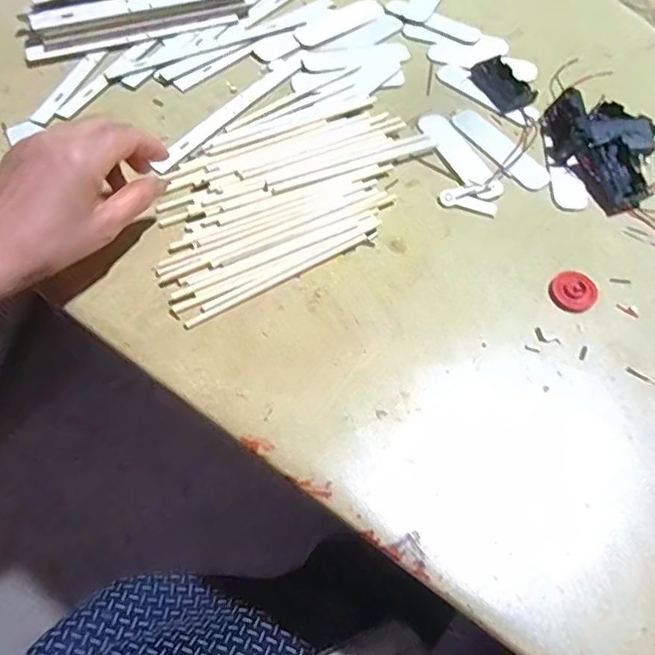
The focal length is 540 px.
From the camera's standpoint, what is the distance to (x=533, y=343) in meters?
0.38

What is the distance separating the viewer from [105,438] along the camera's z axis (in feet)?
3.28

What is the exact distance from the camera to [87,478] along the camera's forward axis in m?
0.99

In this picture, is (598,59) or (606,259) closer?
(606,259)

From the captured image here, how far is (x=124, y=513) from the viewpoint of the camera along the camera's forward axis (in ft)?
3.23

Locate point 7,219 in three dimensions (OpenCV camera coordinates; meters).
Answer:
(-0.191, -0.064, 0.319)

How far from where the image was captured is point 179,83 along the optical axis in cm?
48.8

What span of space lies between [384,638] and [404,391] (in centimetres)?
24.0

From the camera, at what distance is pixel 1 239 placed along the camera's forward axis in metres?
0.32

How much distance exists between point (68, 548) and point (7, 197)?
83.9 cm

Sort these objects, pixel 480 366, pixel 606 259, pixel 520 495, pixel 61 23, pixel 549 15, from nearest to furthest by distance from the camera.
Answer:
pixel 520 495, pixel 480 366, pixel 606 259, pixel 61 23, pixel 549 15

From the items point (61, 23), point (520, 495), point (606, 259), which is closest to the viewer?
point (520, 495)

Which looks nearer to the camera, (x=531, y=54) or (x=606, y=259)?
(x=606, y=259)

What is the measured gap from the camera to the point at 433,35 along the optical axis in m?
0.53

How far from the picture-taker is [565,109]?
0.46 meters

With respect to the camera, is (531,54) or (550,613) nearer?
(550,613)

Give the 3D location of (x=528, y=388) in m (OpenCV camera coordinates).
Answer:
(0.136, 0.042, 0.364)

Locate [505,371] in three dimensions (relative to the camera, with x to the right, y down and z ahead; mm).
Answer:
(122, 30, 369)

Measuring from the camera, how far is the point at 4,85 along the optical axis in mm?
477

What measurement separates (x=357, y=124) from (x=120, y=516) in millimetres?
839

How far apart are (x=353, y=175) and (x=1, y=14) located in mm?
383

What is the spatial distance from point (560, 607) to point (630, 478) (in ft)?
0.30

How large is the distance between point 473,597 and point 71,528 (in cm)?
88.5
